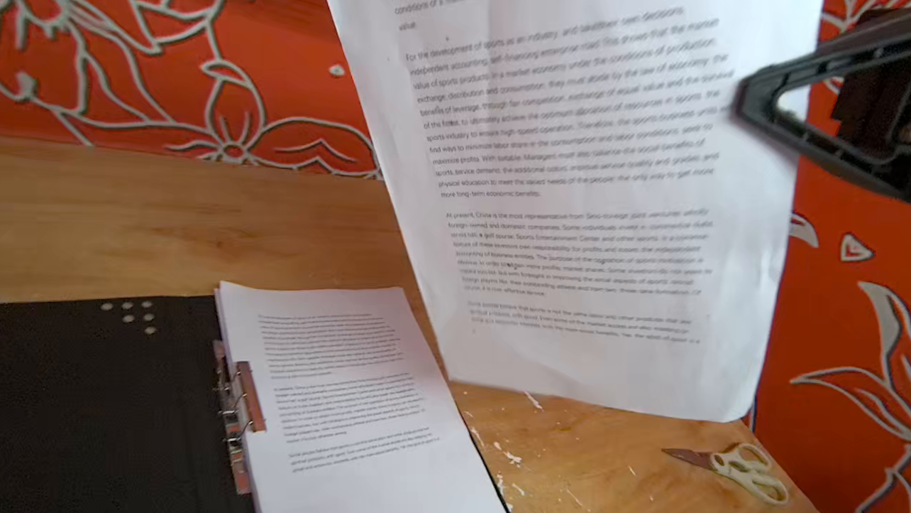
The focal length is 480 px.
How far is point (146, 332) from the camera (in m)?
0.426
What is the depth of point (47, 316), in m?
0.399
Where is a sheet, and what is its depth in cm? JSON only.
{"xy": [377, 497], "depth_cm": 41.1}
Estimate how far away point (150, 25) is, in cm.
52.4
